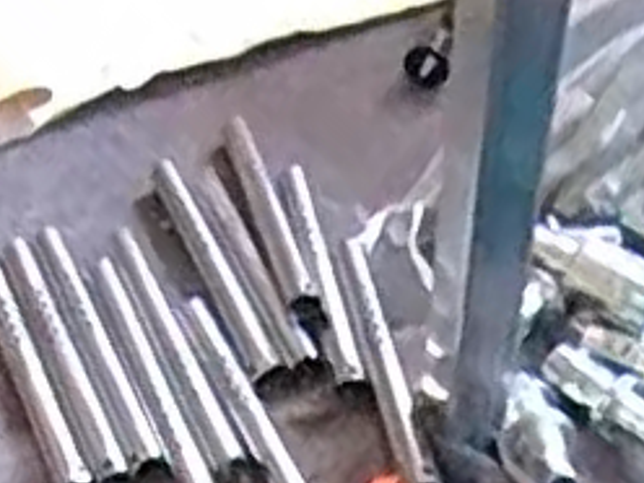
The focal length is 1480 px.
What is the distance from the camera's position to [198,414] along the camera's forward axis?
1.514 ft

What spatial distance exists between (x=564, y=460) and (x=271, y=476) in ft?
0.288

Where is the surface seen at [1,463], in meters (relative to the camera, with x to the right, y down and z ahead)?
(-0.100, 0.069, 0.451)

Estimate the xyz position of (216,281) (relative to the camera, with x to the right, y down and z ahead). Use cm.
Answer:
(-3.6, 1.4, 50.2)

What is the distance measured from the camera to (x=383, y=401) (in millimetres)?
458

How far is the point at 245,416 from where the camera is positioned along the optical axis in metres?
0.463

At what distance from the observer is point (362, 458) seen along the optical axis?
1.487ft

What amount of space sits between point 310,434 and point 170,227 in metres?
0.101

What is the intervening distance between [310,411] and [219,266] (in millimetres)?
67

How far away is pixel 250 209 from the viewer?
1.722 ft

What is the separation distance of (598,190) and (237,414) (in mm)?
149

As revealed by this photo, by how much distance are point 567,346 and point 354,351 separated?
0.067 m

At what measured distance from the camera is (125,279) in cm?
49.7

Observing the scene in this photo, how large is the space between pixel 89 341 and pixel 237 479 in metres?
0.068

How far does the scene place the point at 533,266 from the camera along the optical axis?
492 mm

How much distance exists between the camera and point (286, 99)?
1.868ft

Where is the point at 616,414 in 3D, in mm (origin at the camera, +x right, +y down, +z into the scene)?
(88, 52, 448)

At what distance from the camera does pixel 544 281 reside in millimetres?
489

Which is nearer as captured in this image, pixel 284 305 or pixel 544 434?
pixel 544 434
